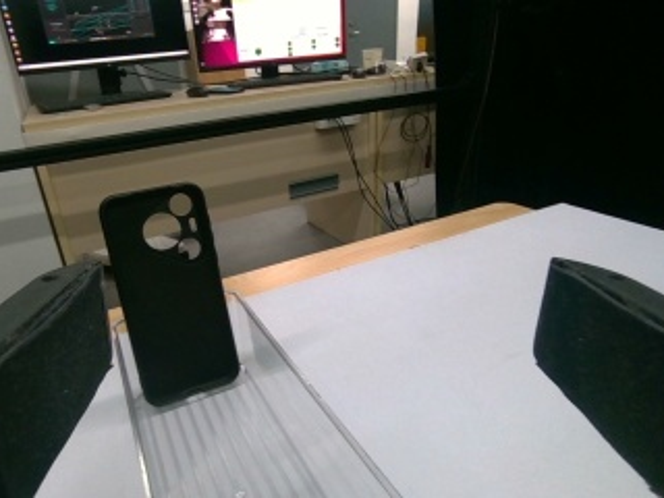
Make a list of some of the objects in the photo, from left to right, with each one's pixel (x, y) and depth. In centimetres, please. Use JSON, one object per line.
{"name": "black keyboard", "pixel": [54, 106], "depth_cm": 142.8}
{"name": "black phone case", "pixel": [171, 291], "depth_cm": 34.8}
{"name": "wooden desk", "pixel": [247, 111], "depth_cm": 145.4}
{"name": "computer monitor", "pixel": [264, 36], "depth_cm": 172.9}
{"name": "clear plastic tray", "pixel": [266, 432], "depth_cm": 32.3}
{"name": "black keyboard", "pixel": [289, 77], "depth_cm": 175.0}
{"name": "wooden desk", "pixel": [301, 268], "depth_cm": 59.5}

